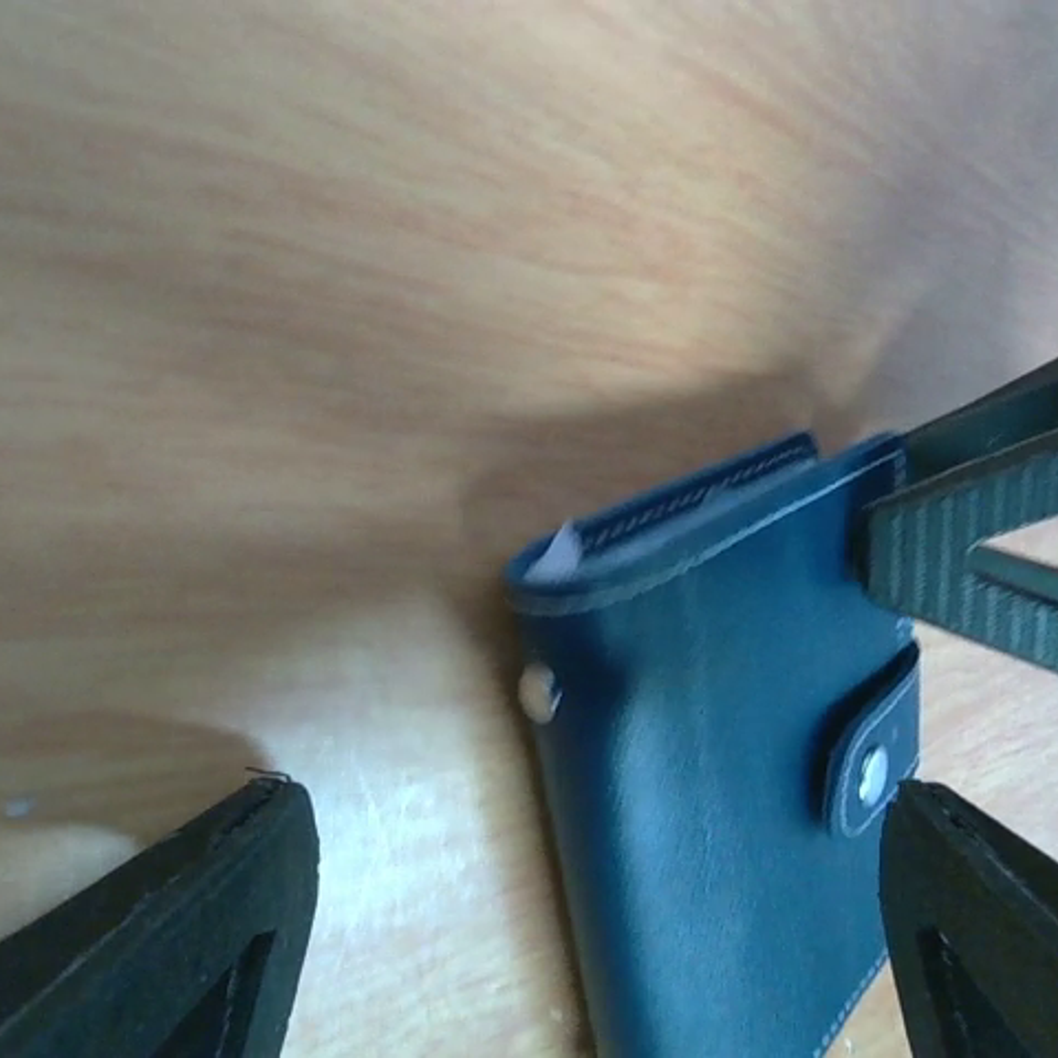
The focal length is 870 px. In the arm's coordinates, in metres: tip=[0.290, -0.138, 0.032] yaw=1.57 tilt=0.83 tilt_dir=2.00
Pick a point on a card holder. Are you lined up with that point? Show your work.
Card holder: at (721, 695)
Where the gripper would land if it went straight down: (461, 759)
Gap right in the image ≈ 0.027 m
Gap up in the image ≈ 0.007 m
Image right, in the arm's axes = (cos(yaw), sin(yaw)) = (cos(1.57), sin(1.57)) = (0.001, 1.000)
Image up, in the arm's axes = (-sin(yaw), cos(yaw)) = (-1.000, 0.001)
Move = gap right * image right + gap up * image up = 0.027 * (0.001, 1.000) + 0.007 * (-1.000, 0.001) = (-0.007, 0.027) m
New position = tip + move = (0.290, -0.138) + (-0.007, 0.027) = (0.283, -0.111) m
Distance to move = sqrt((-0.007)^2 + 0.027^2) = 0.028 m
Lined up (within 0.02 m)? 0.028 >= 0.02, so no
